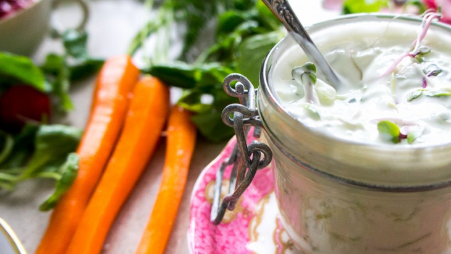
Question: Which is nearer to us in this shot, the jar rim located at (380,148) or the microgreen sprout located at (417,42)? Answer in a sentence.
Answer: When the jar rim located at (380,148) and the microgreen sprout located at (417,42) are compared by distance to the camera, the closer is the jar rim.

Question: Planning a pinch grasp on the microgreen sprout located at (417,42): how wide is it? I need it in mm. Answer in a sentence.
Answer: To grasp the microgreen sprout located at (417,42), the gripper must open about 8 mm.

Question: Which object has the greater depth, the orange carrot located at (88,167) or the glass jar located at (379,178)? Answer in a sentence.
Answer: Of the orange carrot located at (88,167) and the glass jar located at (379,178), the one sitting further away is the orange carrot.

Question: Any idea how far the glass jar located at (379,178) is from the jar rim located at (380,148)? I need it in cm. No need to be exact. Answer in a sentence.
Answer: A string stretched from the glass jar located at (379,178) to the jar rim located at (380,148) would measure 1 cm.

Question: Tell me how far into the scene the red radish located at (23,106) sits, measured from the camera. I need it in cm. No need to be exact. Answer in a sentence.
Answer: Looking through the camera, the red radish located at (23,106) is about 36 cm away.

